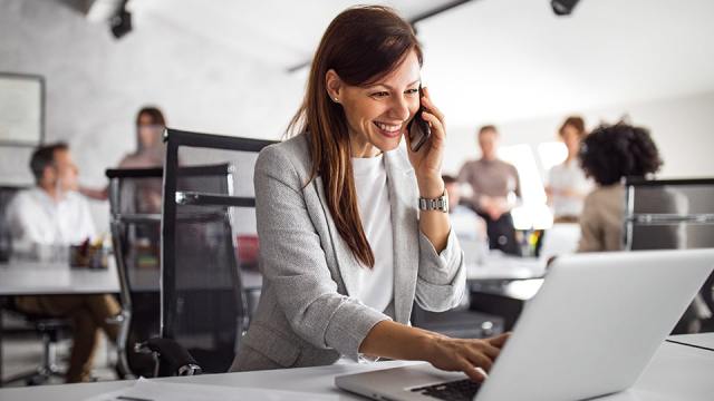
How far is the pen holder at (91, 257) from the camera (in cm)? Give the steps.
Endpoints: (69, 257), (108, 257)
Physical span ≈ 17.5 cm
Span in the image = 108 − 69 = 39 px
Focal length ≈ 770 px
Depth = focal length × physical span ÷ span in the image = 770 × 17.5 ÷ 39 = 345.5 cm
